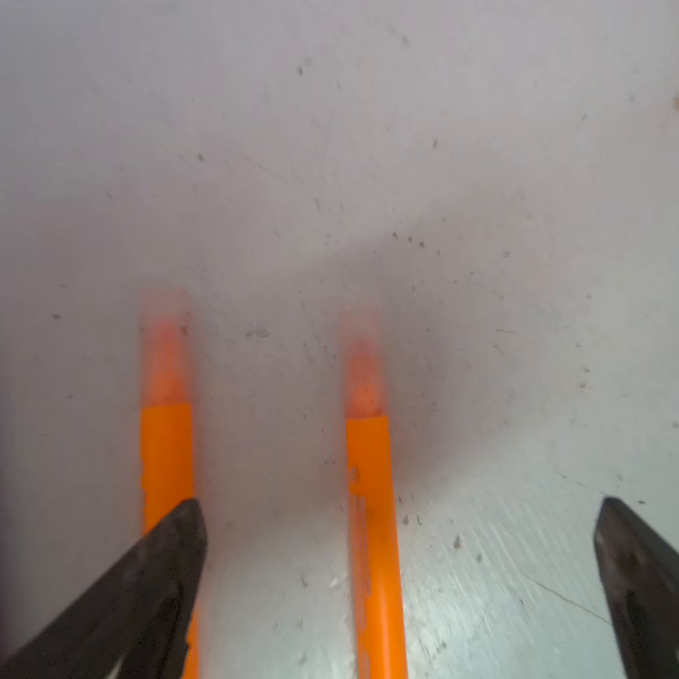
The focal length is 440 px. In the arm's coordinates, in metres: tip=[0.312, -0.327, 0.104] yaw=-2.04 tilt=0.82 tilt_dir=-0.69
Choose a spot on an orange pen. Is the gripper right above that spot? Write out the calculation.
Orange pen: pixel (375, 503)
Going straight down, the gripper lands at: (359, 494)
Error right in the picture ≈ 0.005 m
Error up in the picture ≈ -0.003 m
Picture right, in the arm's axes = (cos(yaw), sin(yaw)) = (cos(-2.04), sin(-2.04)) = (-0.452, -0.892)
Picture up, in the arm's axes = (-sin(yaw), cos(yaw)) = (0.892, -0.452)
Move = error right × picture right + error up × picture up = 0.005 × (-0.452, -0.892) + (-0.003) × (0.892, -0.452) = (-0.005, -0.003) m
New position = tip + move = (0.312, -0.327) + (-0.005, -0.003) = (0.307, -0.330) m
Length of the move = √((-0.005)² + (-0.003)²) = 0.006 m
Lined up (within 0.02 m)? 0.006 < 0.02, so yes
